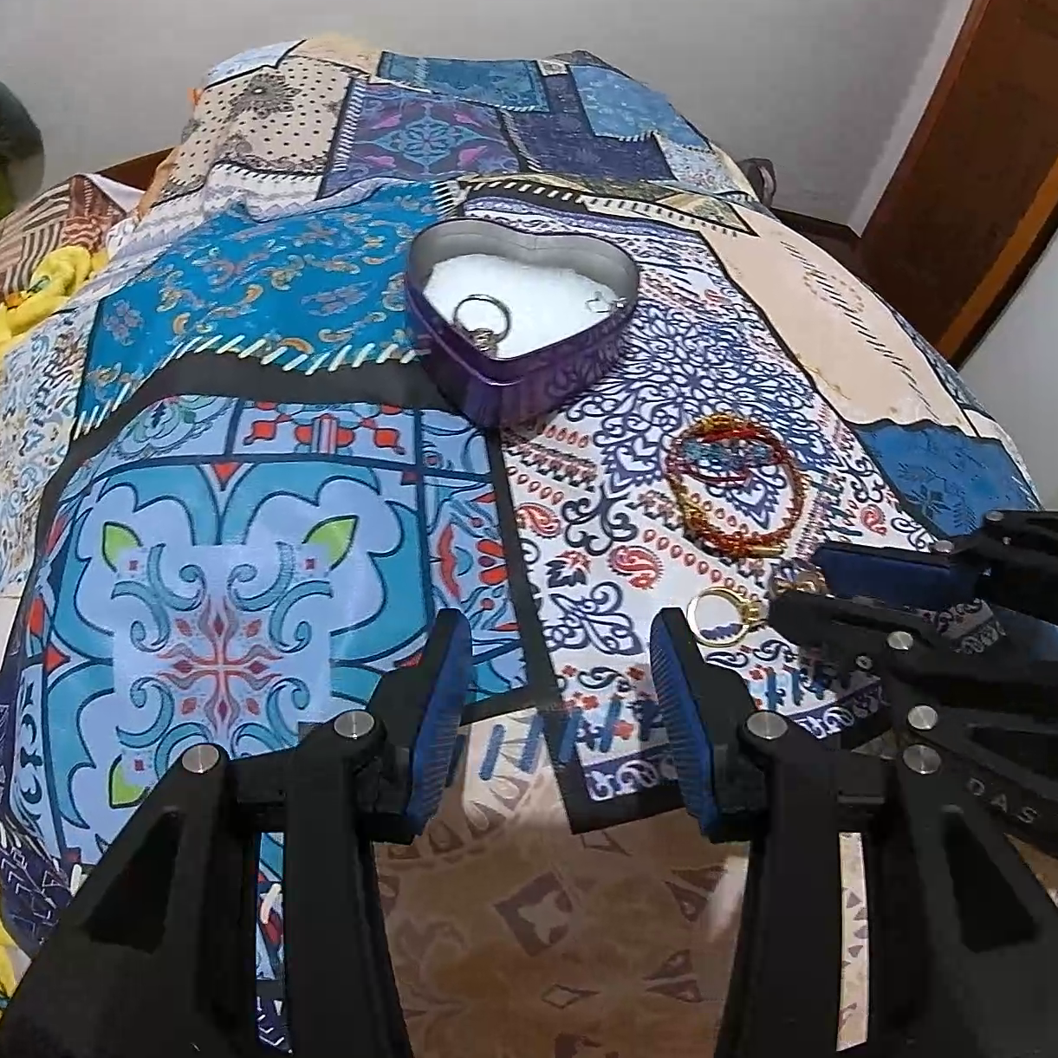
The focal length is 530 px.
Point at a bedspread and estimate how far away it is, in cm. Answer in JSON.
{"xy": [232, 641], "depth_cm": 12.9}
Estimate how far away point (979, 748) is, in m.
0.077
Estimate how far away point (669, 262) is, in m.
0.304
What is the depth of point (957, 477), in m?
0.223
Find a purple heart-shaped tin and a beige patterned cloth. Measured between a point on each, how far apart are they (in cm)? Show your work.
Purple heart-shaped tin: at (514, 364), depth ≈ 17.5 cm
Beige patterned cloth: at (561, 901), depth ≈ 10.2 cm
Difference across the image ≈ 14.4 cm
Depth difference = 17.5 − 10.2 = 7.3 cm
Distance = √(difference across the image² + depth difference²) = √(14.4² + 7.3²) = 16.1 cm
